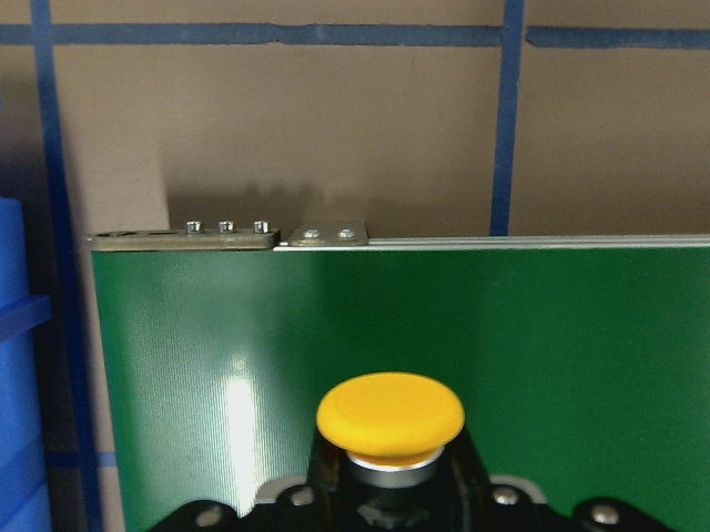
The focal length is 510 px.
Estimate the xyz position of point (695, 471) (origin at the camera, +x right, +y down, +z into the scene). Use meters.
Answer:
(0.154, 0.093, 0.234)

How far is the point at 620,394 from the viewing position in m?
0.227

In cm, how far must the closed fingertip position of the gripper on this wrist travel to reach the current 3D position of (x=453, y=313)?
7.6

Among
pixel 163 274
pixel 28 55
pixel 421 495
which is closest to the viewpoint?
pixel 421 495

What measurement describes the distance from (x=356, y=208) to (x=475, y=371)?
10.8 cm

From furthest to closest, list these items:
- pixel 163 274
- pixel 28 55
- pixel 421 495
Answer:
pixel 28 55, pixel 163 274, pixel 421 495

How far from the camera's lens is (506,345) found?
223 millimetres

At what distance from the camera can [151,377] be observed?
0.225 metres

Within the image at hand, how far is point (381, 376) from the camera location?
154 mm

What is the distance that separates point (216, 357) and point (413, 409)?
116 millimetres

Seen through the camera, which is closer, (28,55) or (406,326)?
(406,326)

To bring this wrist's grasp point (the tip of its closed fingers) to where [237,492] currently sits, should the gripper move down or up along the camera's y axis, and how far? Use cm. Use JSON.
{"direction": "down", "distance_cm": 4.6}

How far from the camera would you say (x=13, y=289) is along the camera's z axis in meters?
0.268

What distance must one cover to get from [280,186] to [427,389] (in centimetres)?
16.5

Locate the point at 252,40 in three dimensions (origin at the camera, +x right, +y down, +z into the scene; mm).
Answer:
(-54, -116, 261)

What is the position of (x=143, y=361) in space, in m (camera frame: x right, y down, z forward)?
(-0.093, 0.041, 0.224)

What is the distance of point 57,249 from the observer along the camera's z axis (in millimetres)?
285

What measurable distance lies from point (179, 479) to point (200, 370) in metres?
0.054

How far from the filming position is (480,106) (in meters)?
0.268

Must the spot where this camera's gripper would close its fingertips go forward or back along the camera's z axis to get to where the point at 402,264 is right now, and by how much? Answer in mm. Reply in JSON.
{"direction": "forward", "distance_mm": 55}

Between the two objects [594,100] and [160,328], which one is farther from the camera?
[594,100]

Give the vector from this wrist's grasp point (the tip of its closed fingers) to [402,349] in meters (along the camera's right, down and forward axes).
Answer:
(0.007, -0.022, 0.062)

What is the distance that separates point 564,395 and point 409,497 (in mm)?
124

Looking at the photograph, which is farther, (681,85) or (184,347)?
(681,85)

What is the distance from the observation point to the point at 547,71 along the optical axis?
0.264 m

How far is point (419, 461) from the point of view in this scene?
128 mm

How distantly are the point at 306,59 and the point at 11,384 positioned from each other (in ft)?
0.756
